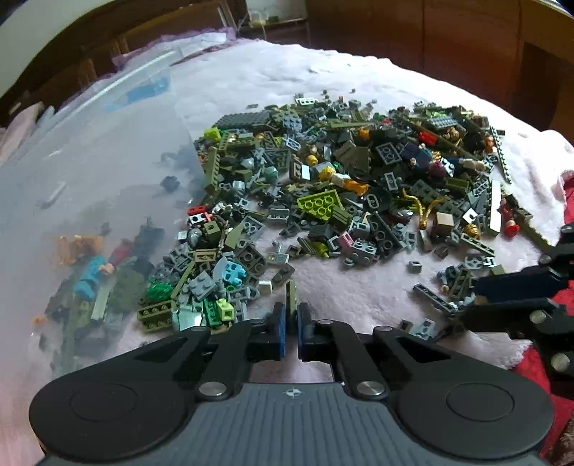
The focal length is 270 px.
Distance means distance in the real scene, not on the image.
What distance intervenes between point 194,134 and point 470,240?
1.257ft

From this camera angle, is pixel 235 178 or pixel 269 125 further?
pixel 269 125

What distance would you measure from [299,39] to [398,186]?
5.834 ft

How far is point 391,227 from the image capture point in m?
0.195

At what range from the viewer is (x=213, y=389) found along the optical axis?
59mm

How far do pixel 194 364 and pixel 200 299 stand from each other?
98 millimetres

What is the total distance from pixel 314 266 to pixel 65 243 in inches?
6.42

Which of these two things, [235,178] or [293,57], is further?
[293,57]

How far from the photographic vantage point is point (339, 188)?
0.218m

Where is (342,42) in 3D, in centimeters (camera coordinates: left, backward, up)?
(-32.3, -137.1, 134.4)

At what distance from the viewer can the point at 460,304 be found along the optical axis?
147 millimetres

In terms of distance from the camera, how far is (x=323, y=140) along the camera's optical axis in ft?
0.864

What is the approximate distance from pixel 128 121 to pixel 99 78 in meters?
1.757

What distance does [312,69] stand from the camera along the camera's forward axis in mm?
508

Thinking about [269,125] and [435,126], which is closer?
[435,126]

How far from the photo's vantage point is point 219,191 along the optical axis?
23.7 cm

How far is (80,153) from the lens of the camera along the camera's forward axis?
108 mm

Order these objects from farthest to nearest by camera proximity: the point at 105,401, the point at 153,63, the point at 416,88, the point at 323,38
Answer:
the point at 323,38, the point at 416,88, the point at 153,63, the point at 105,401

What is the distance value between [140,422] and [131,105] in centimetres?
17.8

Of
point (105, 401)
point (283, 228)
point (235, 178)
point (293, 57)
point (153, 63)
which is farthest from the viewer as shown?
point (293, 57)

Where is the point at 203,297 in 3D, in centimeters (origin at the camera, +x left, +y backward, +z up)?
(6.0, -17.1, -3.5)

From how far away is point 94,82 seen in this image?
41.93 inches

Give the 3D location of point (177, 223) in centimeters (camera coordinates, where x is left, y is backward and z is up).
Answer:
(10.1, -21.8, 1.9)
